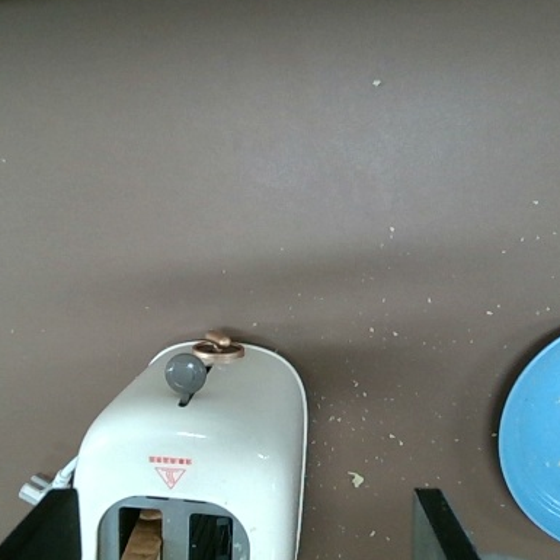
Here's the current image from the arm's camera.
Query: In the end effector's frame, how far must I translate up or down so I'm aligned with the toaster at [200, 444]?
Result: 3.8 centimeters down
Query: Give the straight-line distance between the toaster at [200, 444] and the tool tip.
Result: Around 15.4 centimeters
